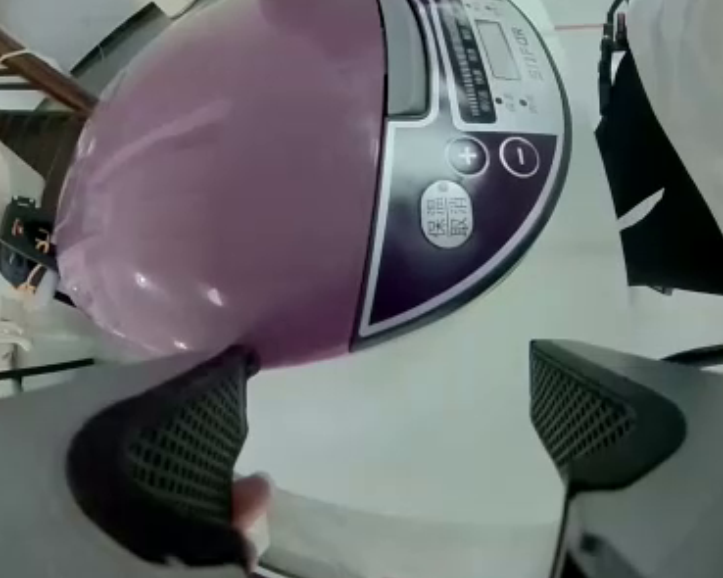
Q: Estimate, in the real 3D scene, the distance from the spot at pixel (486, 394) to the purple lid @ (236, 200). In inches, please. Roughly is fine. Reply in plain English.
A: Straight-line distance, the spot at pixel (486, 394) to the purple lid @ (236, 200): 11 inches.
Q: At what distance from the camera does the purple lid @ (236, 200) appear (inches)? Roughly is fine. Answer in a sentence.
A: The purple lid @ (236, 200) lies at roughly 4 inches from the camera.
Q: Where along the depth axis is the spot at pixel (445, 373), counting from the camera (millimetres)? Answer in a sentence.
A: The spot at pixel (445, 373) lies at roughly 296 millimetres from the camera.
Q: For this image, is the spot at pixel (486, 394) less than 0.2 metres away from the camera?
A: No.
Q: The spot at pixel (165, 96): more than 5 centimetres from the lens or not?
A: Yes.
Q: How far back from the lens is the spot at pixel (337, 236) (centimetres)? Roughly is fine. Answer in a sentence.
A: In camera coordinates, the spot at pixel (337, 236) has a depth of 9 centimetres.
